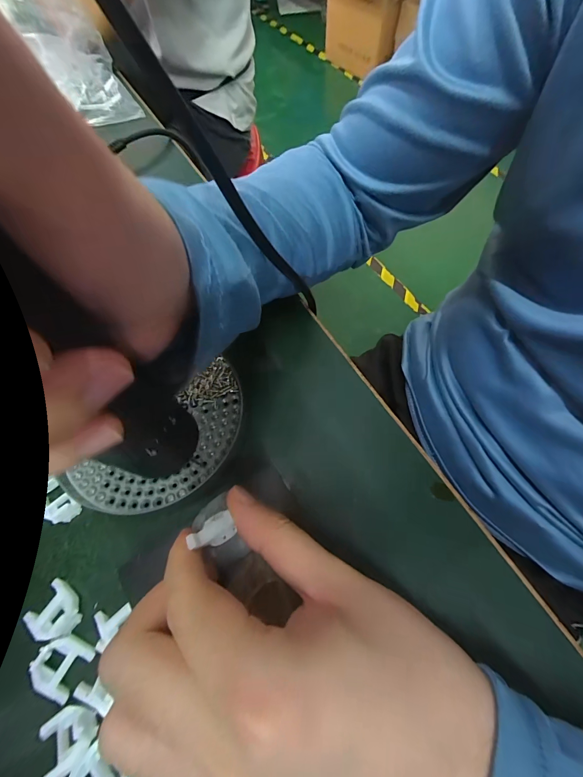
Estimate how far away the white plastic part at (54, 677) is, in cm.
15.4
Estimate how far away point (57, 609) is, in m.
0.161
